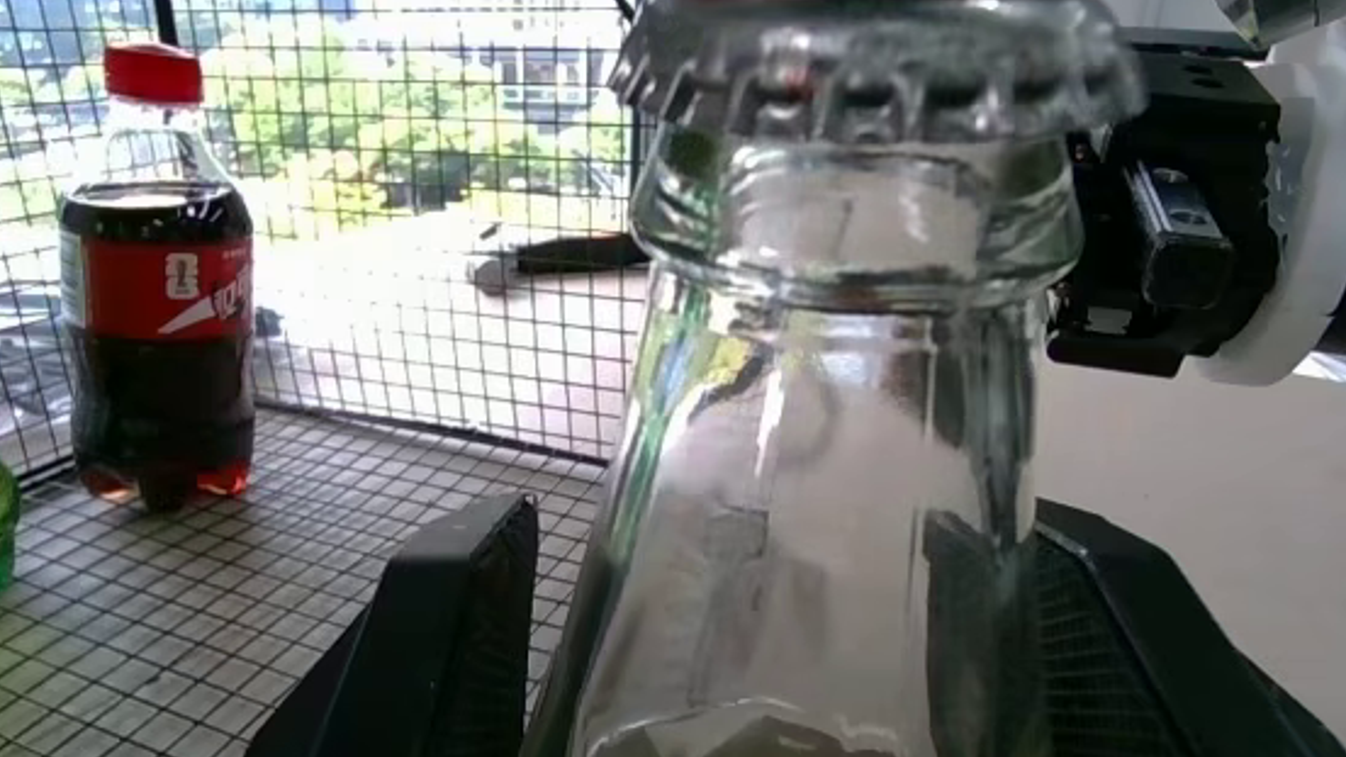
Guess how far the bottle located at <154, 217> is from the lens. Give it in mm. 310 millimeters.
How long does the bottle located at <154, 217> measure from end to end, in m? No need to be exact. 0.16 meters.
